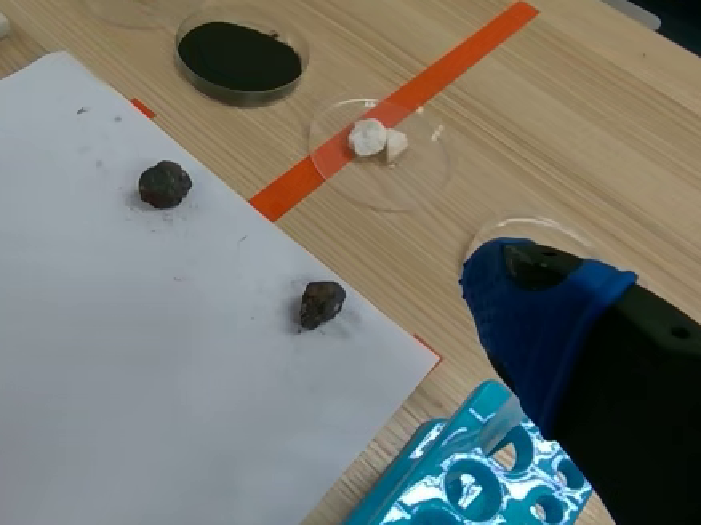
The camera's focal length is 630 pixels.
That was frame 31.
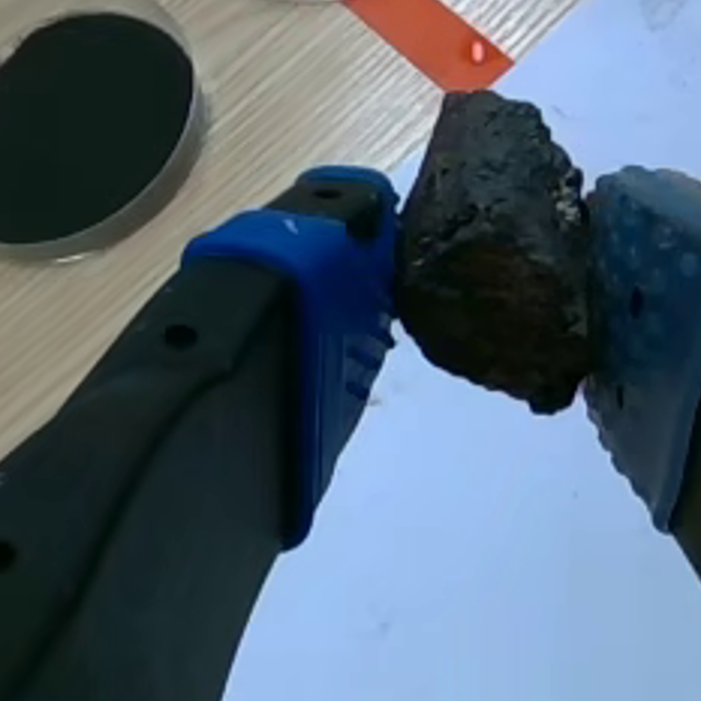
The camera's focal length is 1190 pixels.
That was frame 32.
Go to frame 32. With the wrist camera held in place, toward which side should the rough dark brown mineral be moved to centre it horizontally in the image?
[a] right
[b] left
[b]

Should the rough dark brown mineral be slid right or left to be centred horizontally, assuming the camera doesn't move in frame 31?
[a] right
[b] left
[a]

